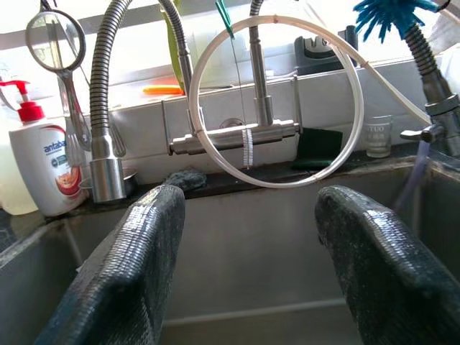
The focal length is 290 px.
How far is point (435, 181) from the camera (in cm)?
36.5
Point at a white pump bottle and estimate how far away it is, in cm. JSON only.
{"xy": [49, 166], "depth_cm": 40.2}
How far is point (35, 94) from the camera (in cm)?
42.3
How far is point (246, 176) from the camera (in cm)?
38.7
